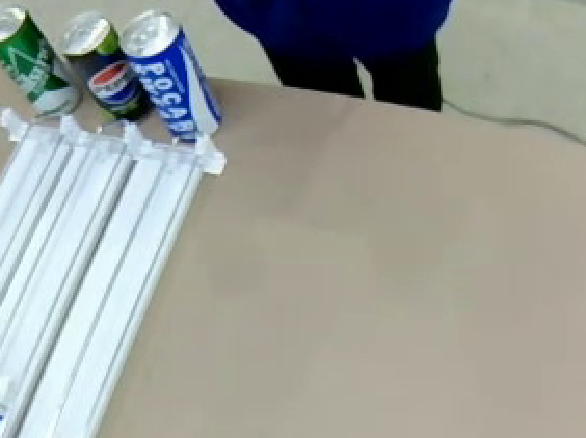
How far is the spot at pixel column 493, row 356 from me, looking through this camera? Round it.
roughly 56 cm
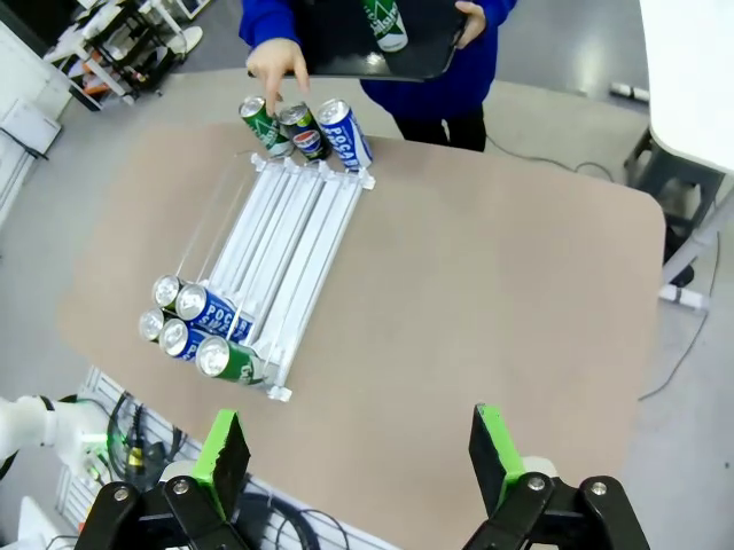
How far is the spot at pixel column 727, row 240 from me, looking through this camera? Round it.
roughly 126 cm
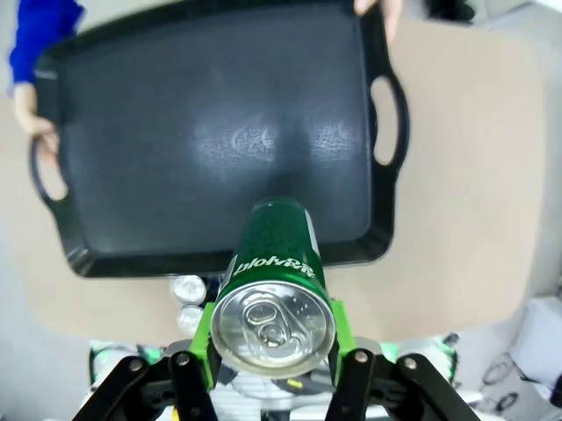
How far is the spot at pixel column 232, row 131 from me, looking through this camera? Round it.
roughly 32 cm
